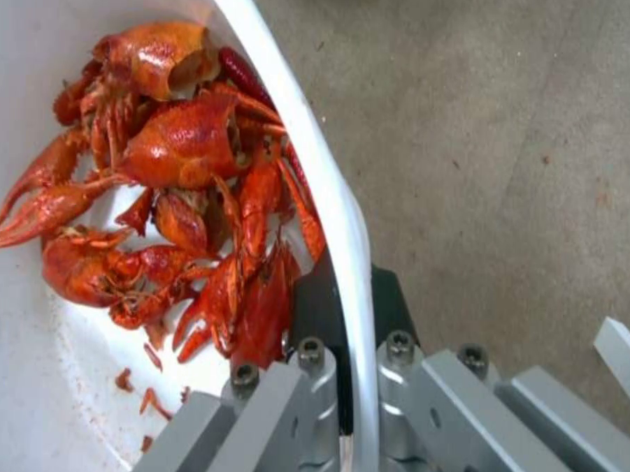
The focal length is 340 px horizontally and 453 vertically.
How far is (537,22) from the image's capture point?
64.1 cm

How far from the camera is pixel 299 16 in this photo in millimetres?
776

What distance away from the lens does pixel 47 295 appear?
198 mm

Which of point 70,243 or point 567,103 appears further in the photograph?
point 567,103

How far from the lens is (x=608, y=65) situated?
2.018 ft

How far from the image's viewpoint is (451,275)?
0.724 meters

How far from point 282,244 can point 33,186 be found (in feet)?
0.444

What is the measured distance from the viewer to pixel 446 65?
69.6 centimetres

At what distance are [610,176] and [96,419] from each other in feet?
2.667

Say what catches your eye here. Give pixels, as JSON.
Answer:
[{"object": "container", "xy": [340, 216]}]

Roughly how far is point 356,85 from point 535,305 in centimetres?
50.0

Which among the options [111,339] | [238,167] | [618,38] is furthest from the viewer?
[618,38]

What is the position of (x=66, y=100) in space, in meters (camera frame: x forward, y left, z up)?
(0.173, 0.128, 0.053)

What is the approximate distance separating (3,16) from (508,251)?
0.756m

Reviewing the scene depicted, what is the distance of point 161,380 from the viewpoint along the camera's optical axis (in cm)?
19.1

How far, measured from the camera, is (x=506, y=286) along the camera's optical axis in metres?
0.689

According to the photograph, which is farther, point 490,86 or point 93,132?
point 490,86

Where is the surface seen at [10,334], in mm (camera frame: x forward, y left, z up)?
(188, 171, -41)
